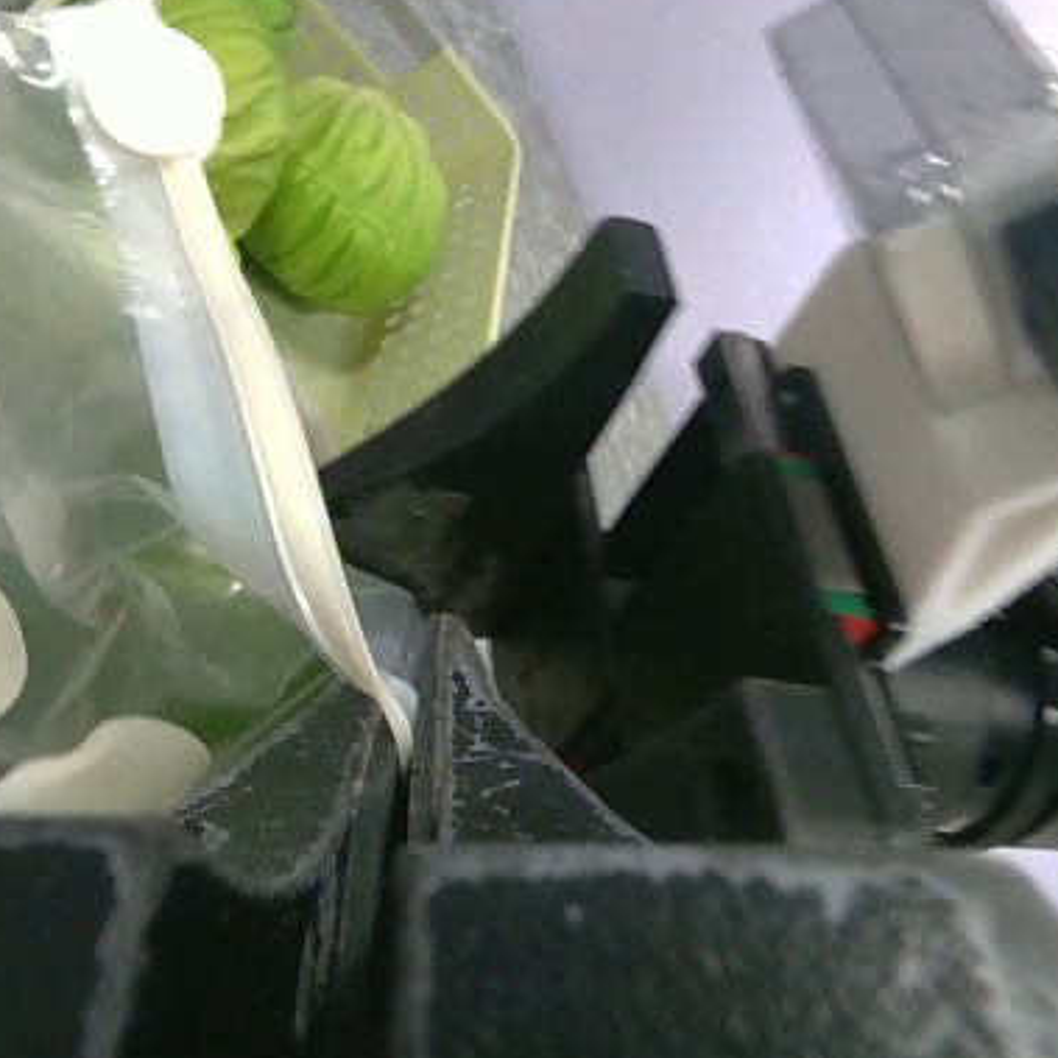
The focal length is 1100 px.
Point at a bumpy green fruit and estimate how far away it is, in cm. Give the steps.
Location: (347, 233)
Edges: (321, 305), (390, 101)
Apparent span = sqrt((390 - 321)^2 + (305 - 101)^2) = 215 px
Real span ≈ 8.8 cm
Distance = focal length * real span / apparent span = 1100 * 8.8 / 215 = 45.0 cm
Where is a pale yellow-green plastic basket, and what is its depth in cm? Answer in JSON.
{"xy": [367, 372], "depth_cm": 50.3}
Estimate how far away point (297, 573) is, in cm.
13.0
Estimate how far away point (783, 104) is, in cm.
80.4
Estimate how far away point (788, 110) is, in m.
0.803
